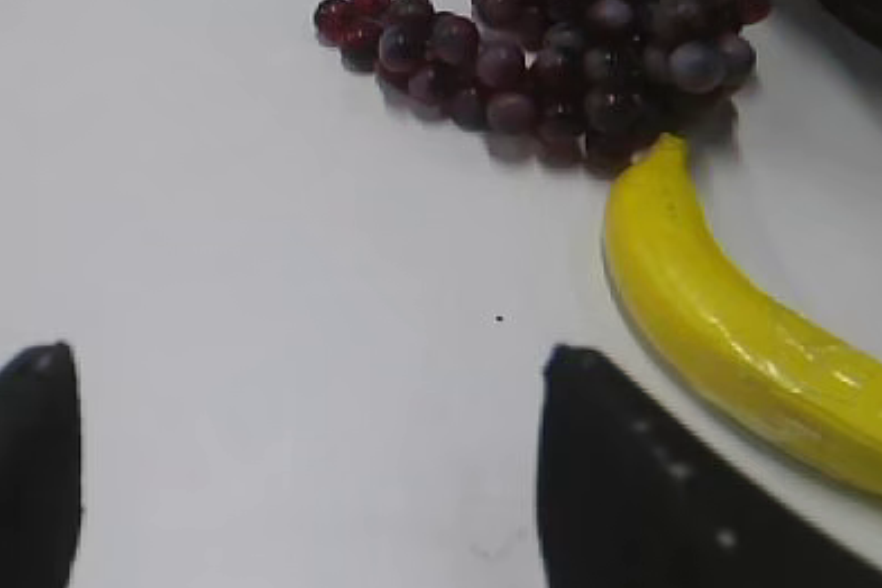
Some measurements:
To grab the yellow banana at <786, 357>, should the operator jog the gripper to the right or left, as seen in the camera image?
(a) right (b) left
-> (a)
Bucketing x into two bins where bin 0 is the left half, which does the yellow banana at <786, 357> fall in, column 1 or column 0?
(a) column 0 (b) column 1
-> (b)
